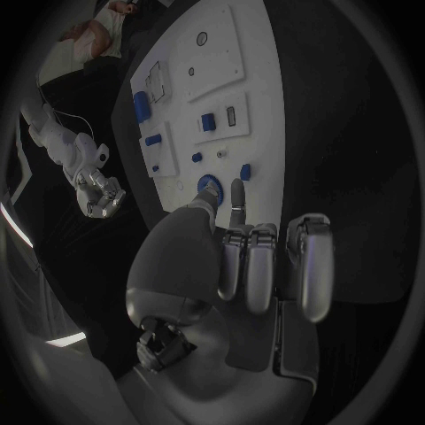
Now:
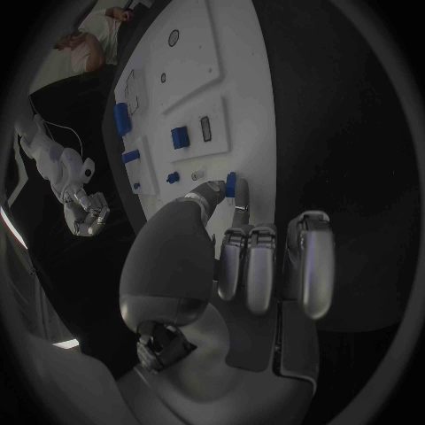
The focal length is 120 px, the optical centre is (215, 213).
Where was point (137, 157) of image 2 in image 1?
[158, 141]
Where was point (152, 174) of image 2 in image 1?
[174, 156]
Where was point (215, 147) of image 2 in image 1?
[238, 131]
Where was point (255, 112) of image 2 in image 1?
[270, 106]
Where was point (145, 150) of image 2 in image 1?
[168, 135]
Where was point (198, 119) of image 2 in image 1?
[225, 108]
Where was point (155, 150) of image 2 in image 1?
[178, 135]
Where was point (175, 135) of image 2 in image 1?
[205, 120]
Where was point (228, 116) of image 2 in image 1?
[249, 108]
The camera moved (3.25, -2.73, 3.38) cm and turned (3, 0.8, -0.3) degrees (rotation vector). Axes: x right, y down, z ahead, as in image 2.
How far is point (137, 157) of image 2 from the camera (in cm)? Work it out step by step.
Same point in image 1: (158, 141)
Lens distortion: too large to triangulate
Estimated depth ≈ 21.3 cm
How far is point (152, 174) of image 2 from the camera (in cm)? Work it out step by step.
Same point in image 1: (174, 156)
Lens distortion: too large to triangulate
Estimated depth ≈ 22.5 cm
